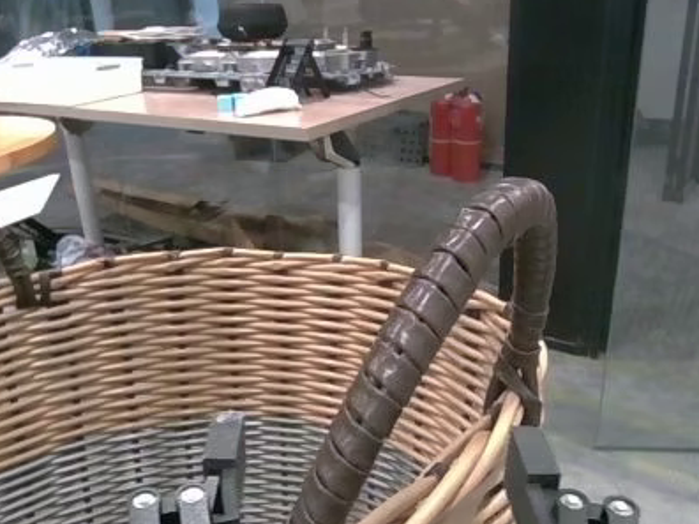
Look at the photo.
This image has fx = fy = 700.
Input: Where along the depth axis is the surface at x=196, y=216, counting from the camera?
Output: ~2.68 meters
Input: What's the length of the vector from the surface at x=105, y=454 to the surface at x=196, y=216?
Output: ~2.32 meters
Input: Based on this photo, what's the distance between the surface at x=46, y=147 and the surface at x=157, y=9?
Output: ~1.83 meters
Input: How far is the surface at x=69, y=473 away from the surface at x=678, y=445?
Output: ~1.44 meters
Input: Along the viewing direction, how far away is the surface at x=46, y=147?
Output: ~1.26 meters
